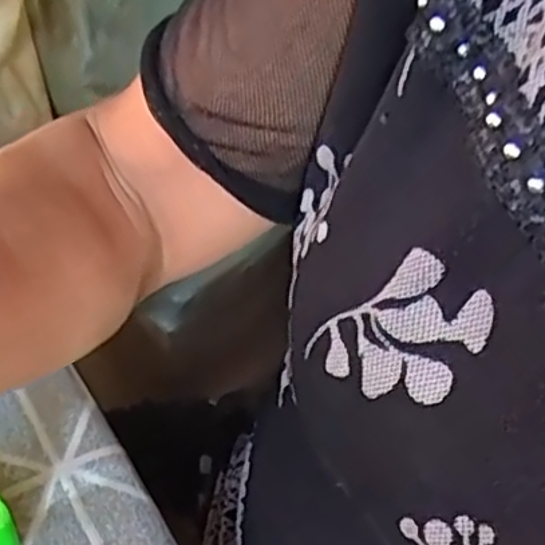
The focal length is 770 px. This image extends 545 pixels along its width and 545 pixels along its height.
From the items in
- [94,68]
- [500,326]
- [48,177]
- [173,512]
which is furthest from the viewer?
[94,68]

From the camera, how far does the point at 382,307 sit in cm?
20.8

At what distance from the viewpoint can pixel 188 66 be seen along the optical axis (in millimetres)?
275

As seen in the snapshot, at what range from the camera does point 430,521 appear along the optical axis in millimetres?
199

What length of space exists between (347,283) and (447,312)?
0.035m

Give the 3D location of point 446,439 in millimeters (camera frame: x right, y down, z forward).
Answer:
(43, 42, 197)

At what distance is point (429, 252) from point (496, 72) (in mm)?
45

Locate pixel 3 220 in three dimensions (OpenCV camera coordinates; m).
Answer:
(-0.091, -0.018, 0.254)

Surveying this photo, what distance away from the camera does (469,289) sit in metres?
0.196

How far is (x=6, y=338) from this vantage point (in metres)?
0.240

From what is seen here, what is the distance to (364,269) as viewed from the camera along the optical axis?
219 millimetres

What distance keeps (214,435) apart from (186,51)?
0.252 meters

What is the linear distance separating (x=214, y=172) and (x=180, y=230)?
0.137 ft

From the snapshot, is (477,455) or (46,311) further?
(46,311)

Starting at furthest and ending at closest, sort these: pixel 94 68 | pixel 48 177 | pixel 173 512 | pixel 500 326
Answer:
pixel 94 68, pixel 173 512, pixel 48 177, pixel 500 326

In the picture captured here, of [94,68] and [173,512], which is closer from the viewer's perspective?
[173,512]

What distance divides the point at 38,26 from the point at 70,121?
0.308 meters

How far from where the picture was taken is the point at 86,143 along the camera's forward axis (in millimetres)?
319

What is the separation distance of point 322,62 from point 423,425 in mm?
118

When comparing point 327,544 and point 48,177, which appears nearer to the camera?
point 327,544

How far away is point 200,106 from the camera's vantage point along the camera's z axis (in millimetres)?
275

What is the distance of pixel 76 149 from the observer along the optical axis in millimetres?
313

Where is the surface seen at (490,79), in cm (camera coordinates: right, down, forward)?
(5.1, -4.5, 19.5)
